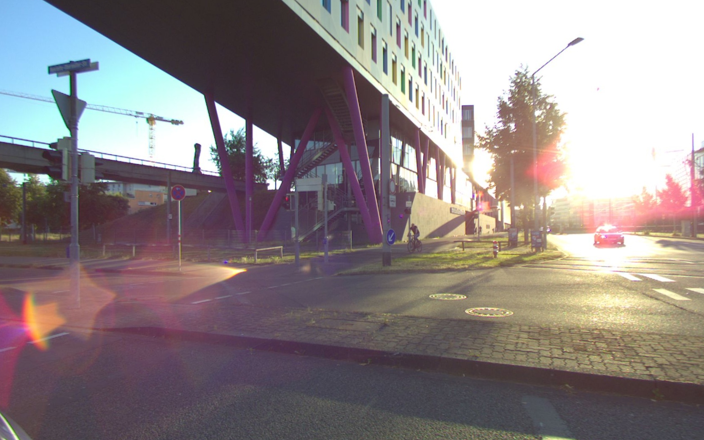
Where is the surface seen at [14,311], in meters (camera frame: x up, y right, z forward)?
(-1.49, -5.67, 6.97)

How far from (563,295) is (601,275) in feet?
13.2

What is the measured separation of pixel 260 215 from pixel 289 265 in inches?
1195

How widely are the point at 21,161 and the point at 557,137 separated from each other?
37.0 meters

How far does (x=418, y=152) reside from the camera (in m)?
46.1

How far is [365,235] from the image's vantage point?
1601 inches

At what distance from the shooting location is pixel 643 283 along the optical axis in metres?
9.20

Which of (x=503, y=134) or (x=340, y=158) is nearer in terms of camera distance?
(x=503, y=134)

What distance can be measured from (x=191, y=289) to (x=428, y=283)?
19.1 ft

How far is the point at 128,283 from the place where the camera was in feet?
38.3

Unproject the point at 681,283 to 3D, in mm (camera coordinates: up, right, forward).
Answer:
(-1312, 7024, 9034)

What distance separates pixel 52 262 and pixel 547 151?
3025 centimetres

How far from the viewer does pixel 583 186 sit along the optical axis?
104 feet

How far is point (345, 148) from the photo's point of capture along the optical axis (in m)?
36.9

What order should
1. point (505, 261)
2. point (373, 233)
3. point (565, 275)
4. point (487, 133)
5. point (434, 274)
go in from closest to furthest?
point (565, 275) < point (434, 274) < point (505, 261) < point (487, 133) < point (373, 233)

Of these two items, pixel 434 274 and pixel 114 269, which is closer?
pixel 434 274

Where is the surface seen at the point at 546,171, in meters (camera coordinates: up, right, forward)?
(3.45, 14.35, 31.34)

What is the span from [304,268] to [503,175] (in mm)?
19807

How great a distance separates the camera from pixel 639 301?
23.0ft

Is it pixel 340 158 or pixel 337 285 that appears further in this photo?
pixel 340 158

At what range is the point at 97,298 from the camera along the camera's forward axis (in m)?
8.28

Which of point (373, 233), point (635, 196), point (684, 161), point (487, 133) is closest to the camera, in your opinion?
point (487, 133)

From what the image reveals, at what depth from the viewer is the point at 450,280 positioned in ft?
35.5
